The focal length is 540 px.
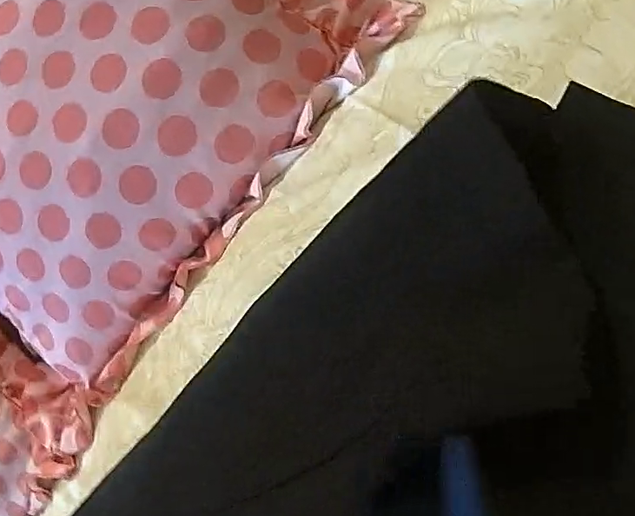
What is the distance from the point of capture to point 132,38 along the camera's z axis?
35.0cm

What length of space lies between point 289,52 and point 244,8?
4.9cm

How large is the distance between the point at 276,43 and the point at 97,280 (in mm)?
224

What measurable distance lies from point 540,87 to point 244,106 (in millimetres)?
223

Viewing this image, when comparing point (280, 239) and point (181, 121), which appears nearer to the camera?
point (280, 239)

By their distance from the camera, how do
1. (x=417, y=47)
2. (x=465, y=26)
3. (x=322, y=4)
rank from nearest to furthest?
(x=465, y=26), (x=417, y=47), (x=322, y=4)

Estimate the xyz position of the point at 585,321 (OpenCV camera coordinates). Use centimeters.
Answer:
(6.7, 1.5, 12.3)

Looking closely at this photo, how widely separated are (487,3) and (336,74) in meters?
0.12

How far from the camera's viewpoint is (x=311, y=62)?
38.4cm

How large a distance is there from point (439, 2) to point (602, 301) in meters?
0.28

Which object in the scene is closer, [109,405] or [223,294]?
[223,294]

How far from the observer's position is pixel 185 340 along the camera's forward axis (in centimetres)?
34.8

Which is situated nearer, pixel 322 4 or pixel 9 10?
pixel 9 10

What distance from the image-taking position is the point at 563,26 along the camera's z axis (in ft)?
0.70

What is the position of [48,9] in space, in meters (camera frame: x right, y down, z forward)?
(-0.210, -0.189, 0.339)

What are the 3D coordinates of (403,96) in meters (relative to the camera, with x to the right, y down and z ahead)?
(0.046, -0.091, 0.291)

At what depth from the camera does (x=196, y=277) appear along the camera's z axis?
0.40 m

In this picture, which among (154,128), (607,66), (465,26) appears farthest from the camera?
(154,128)

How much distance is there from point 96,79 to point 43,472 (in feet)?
1.15

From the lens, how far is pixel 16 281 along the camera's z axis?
40.1 centimetres

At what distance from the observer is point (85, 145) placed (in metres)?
0.36

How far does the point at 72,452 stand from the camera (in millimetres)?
426

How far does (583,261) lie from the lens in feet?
0.43
